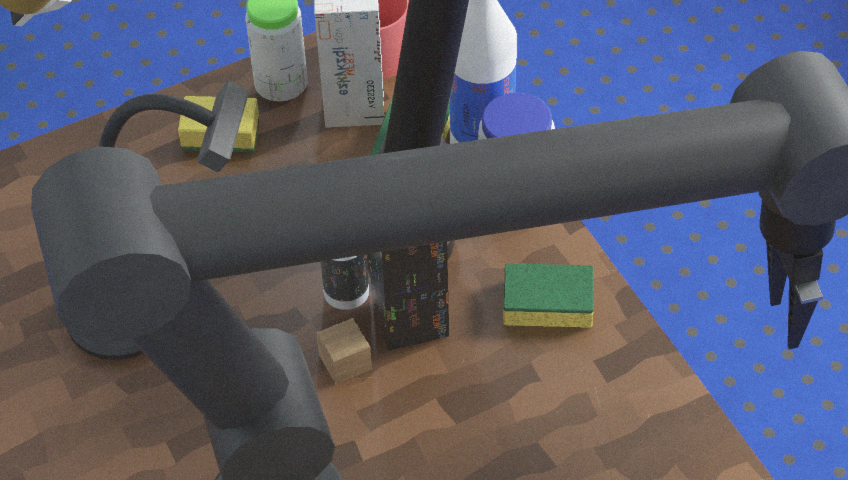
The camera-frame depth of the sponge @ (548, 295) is 2.08 m.
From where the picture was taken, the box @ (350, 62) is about 2.20 m away.
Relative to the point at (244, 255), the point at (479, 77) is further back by 0.56 m.
